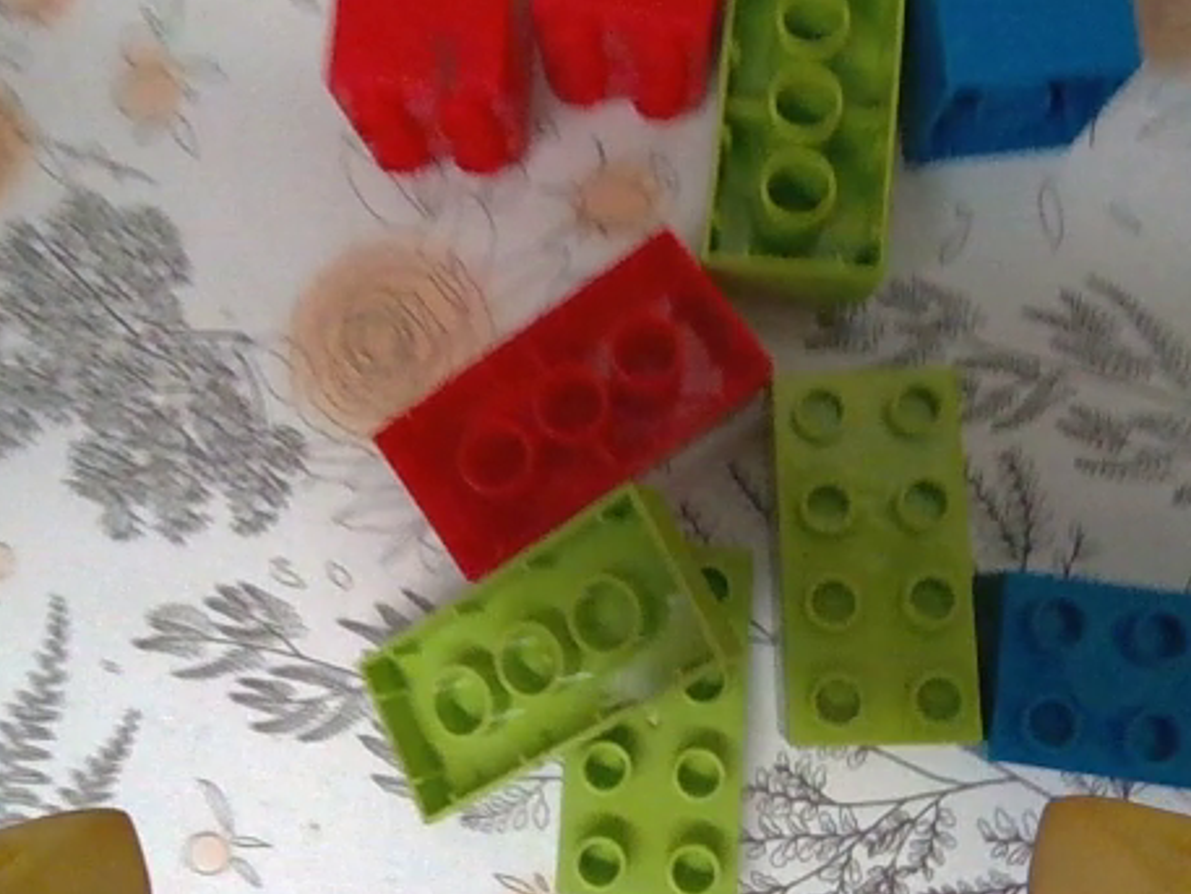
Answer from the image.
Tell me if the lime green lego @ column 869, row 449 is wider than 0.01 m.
Yes.
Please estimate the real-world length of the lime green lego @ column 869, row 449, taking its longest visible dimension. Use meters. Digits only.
0.061
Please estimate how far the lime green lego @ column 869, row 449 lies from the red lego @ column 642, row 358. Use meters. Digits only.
0.041
